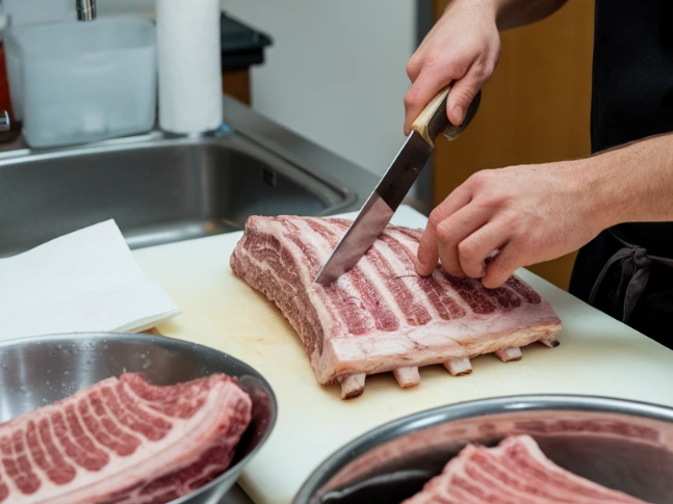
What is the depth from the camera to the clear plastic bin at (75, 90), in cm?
194.8
